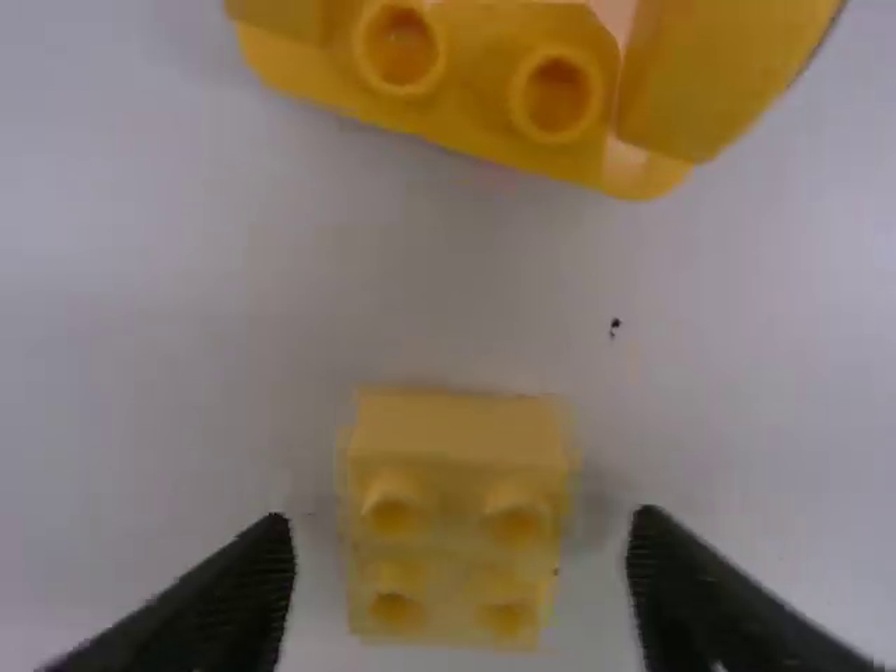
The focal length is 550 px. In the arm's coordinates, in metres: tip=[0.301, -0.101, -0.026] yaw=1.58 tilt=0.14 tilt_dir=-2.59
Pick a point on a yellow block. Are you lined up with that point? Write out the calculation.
Yellow block: pixel (455, 525)
Going straight down, the gripper lands at: (462, 539)
Error right in the picture ≈ 0.000 m
Error up in the picture ≈ 0.013 m
Picture right, in the arm's axes = (cos(yaw), sin(yaw)) = (cos(1.58), sin(1.58)) = (-0.009, 1.000)
Picture up, in the arm's axes = (-sin(yaw), cos(yaw)) = (-1.000, -0.009)
Move = error right × picture right + error up × picture up = 0.000 × (-0.009, 1.000) + 0.013 × (-1.000, -0.009) = (-0.013, 0.000) m
Goal = tip + move = (0.301, -0.101) + (-0.013, 0.000) = (0.288, -0.101) m
Distance to move = √((-0.013)² + 0.000²) = 0.013 m
Lined up (within 0.02 m)? 0.013 < 0.02, so yes
